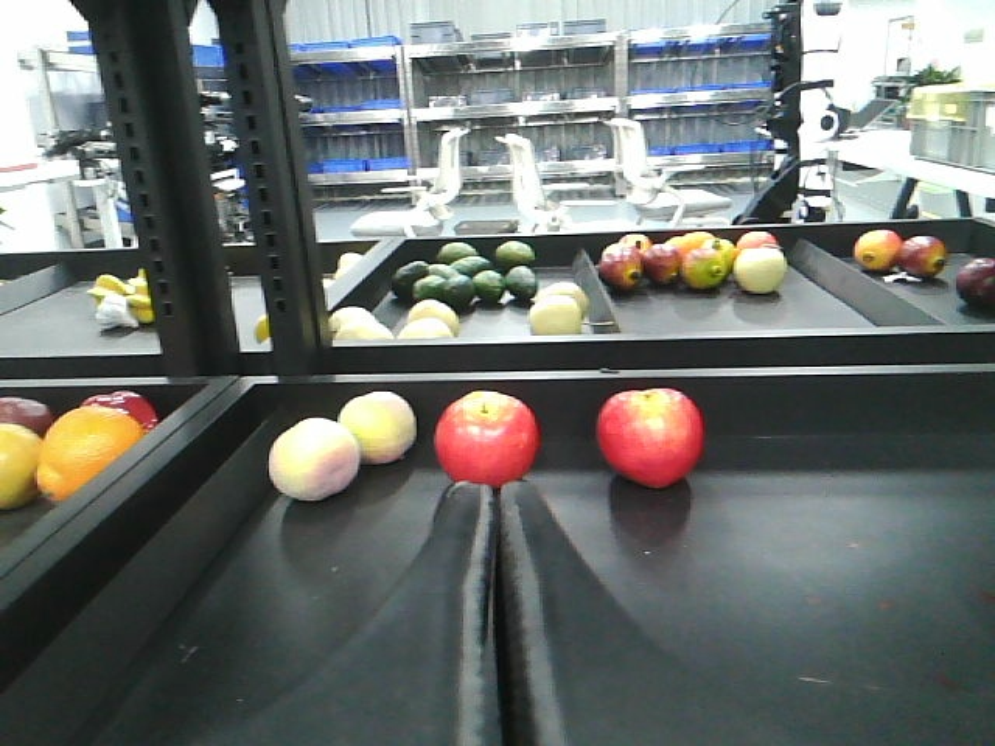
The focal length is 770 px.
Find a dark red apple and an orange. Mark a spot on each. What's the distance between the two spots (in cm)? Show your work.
Dark red apple: at (650, 428), depth ≈ 69.3 cm
Orange: at (87, 435), depth ≈ 72.8 cm
Gap in the image plane ≈ 52.1 cm
Depth gap = 72.8 - 69.3 = 3.5 cm
Straight-line distance = sqrt(gap in the image plane^2 + depth gap^2) = sqrt(52.1^2 + 3.5^2) = 52.2 cm
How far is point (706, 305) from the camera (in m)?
1.27
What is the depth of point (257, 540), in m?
0.68
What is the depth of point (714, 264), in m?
1.34
